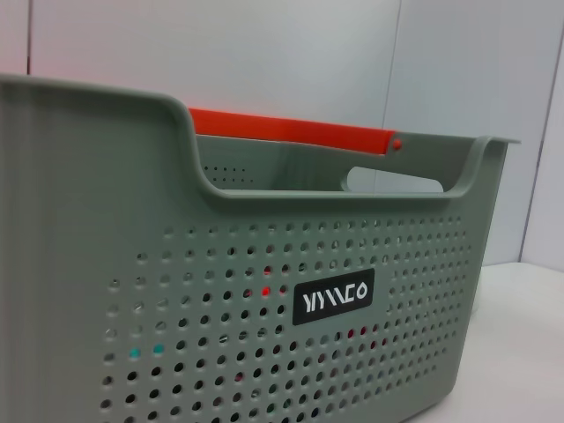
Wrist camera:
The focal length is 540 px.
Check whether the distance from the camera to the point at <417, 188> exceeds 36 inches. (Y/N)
N

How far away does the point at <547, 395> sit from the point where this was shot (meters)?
0.431 meters

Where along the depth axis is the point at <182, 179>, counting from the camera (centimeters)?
21.4 centimeters

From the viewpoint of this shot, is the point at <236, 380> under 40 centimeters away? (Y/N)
Y

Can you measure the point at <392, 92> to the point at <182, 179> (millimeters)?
489 millimeters

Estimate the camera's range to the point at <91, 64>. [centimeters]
44.3 centimeters

